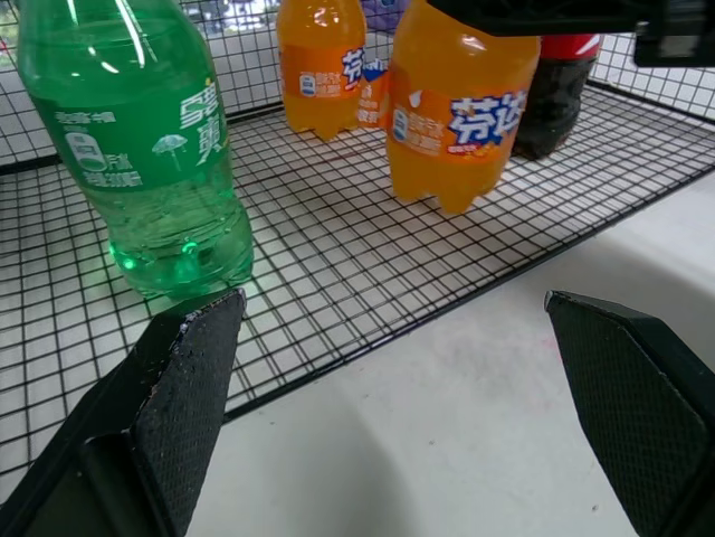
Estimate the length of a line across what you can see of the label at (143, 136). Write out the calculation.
True size ≈ 6.0 cm
Edge pixels: (59, 149), (225, 124)
Apparent size = √((225 - 59)² + (149 - 124)²) = 168 px
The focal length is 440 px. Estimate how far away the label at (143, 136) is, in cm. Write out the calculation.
Distance = focal length × true size / apparent size = 440 × 6.0 / 168 = 15.7 cm
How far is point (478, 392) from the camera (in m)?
0.170
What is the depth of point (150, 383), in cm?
6.3
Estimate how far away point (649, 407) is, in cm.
6.7
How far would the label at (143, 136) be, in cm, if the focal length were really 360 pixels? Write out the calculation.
Distance = focal length × true size / apparent size = 360 × 6.0 / 168 = 12.9 cm
